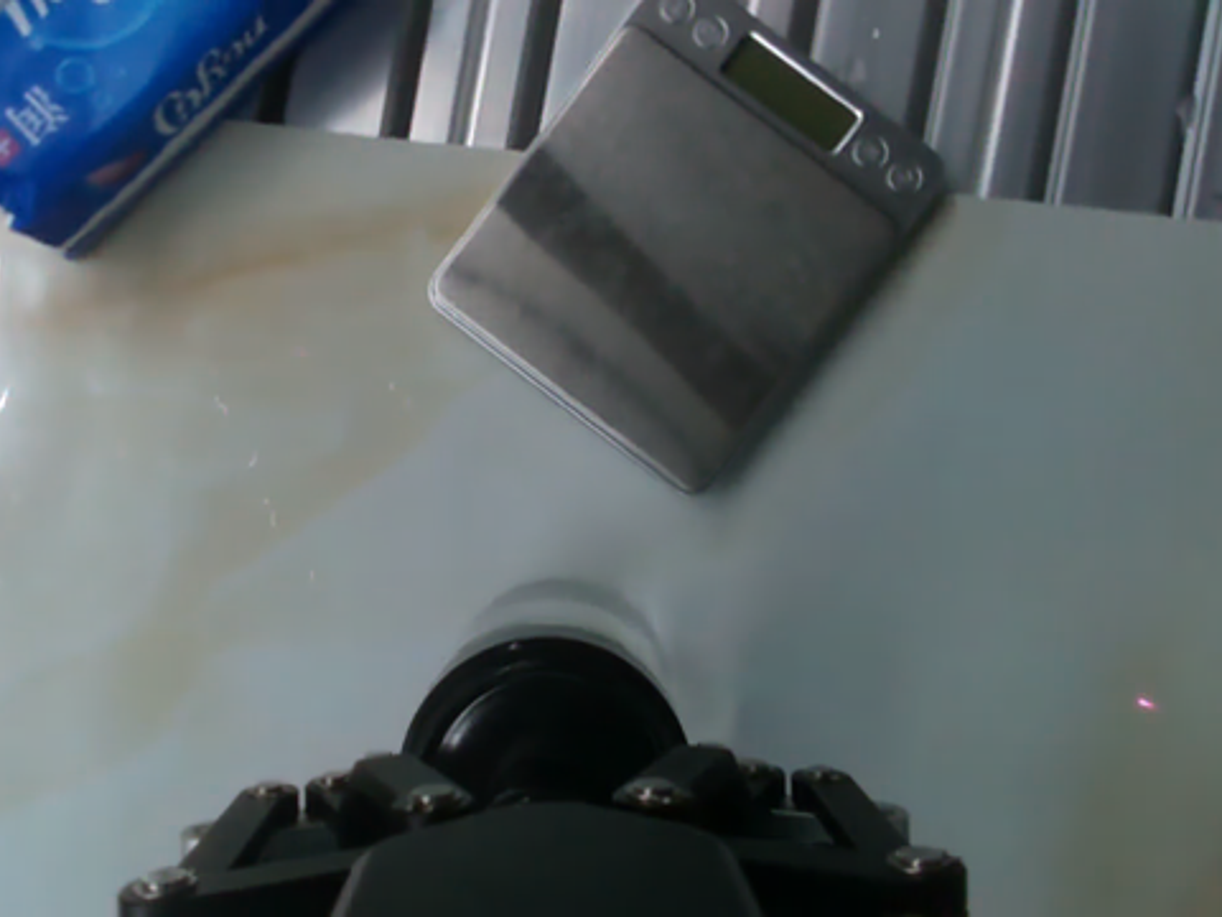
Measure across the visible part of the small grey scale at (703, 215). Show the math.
True size ≈ 12.3 cm
Edge pixels: (563, 402), (815, 69)
Apparent size = √((815 − 563)² + (402 − 69)²) = 418 px
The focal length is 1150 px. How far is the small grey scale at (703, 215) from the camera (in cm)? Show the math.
Depth = focal length × true size ÷ apparent size = 1150 × 12.3 ÷ 418 = 33.8 cm
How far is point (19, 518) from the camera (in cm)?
36.1
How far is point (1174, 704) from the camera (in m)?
0.35
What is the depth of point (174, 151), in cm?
34.8
